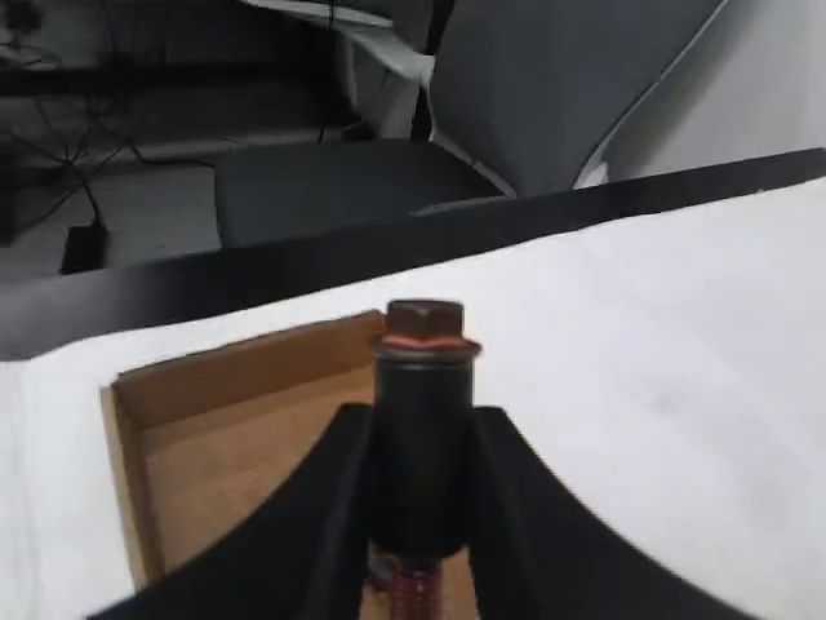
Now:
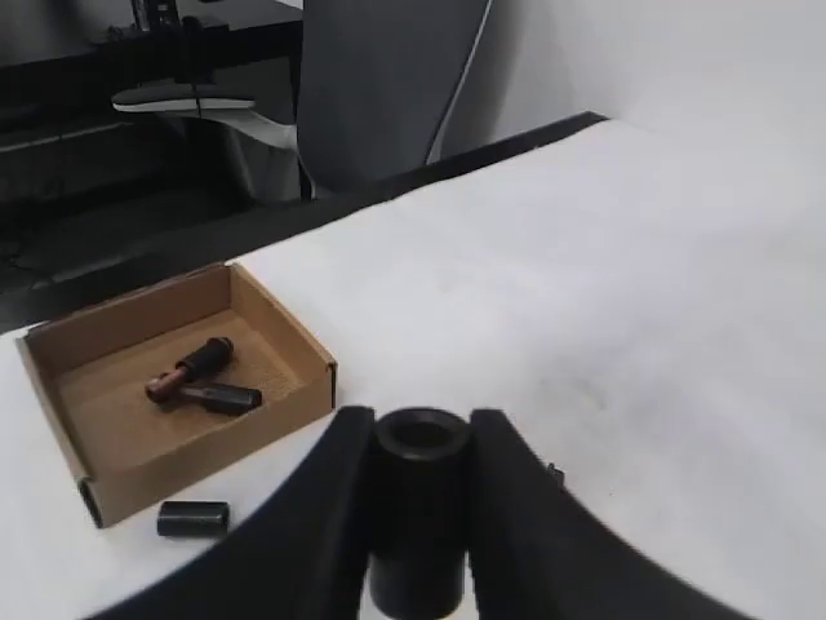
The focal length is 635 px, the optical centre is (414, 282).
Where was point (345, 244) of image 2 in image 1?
[518, 291]
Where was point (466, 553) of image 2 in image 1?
on the gripper
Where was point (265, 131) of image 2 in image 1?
[396, 56]
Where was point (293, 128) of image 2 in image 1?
[430, 61]
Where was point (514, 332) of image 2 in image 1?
[749, 510]
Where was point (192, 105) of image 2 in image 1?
[325, 12]
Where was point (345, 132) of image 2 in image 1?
[495, 86]
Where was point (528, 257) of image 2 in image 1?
[760, 375]
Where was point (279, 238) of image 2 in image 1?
[435, 259]
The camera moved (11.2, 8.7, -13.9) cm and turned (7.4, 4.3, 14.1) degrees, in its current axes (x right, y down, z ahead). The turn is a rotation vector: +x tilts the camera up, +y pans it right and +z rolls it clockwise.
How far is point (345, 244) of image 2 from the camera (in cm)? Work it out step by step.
In image 1: (518, 291)
Lens distortion: small
Without the rotation = (518, 291) rotated by (-7.4, -4.3, -14.1) degrees = (480, 352)
Parallax in x = 480 − 345 = 135 px
Pixels from centre = 480 − 414 = 66 px
Depth = (focal length × move right − pixels from centre × move ahead) / parallax = (635 × 11.2 − 66 × (-13.9)) / 135 = (7112 − (-917.4)) / 135 = 8029.4 / 135 = 59.5 cm
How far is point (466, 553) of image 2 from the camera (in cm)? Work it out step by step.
In image 1: it moves with the camera, so can't triangulate
Estimated depth ≈ 11.2 cm
